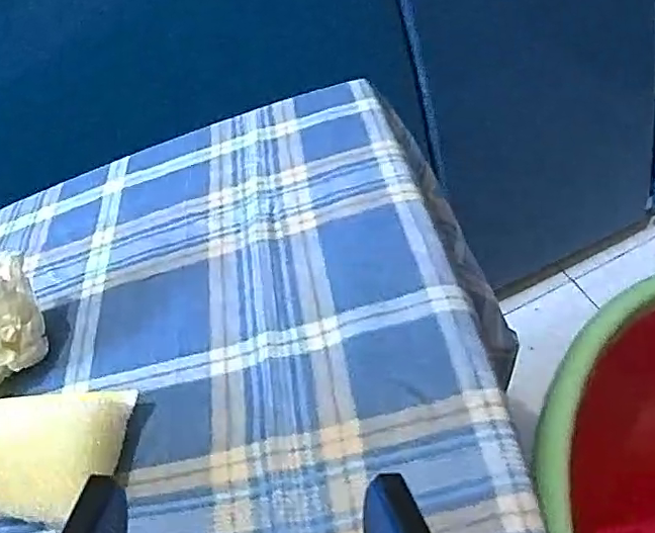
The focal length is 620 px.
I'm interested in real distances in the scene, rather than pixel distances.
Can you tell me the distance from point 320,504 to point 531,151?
678mm

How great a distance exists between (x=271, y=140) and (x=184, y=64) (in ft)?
0.863

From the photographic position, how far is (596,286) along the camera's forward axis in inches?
35.68

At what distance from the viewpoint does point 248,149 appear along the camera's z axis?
335 millimetres

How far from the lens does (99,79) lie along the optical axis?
523 millimetres

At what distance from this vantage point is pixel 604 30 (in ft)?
2.258

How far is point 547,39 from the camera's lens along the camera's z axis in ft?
2.200

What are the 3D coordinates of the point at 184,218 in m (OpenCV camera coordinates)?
(-0.071, -0.024, 0.304)

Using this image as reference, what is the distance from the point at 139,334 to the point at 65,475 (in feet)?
0.260

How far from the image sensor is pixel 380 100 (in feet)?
1.131

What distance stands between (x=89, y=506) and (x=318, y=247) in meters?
0.175

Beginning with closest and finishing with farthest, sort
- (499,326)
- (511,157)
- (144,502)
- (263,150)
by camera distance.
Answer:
(144,502)
(263,150)
(499,326)
(511,157)

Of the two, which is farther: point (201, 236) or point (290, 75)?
point (290, 75)

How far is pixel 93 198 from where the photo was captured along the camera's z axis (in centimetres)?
34.8

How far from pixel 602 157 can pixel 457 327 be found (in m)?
0.720

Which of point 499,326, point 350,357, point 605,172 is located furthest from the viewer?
point 605,172

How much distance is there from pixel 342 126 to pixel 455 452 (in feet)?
0.652

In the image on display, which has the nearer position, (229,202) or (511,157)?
(229,202)

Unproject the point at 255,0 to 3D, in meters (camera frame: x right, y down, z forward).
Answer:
(-0.060, -0.248, 0.535)

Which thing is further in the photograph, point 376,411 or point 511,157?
point 511,157

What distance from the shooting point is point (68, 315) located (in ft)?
0.908

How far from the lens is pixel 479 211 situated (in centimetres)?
79.2

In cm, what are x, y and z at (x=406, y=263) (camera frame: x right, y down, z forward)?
(3.1, -0.1, 24.1)
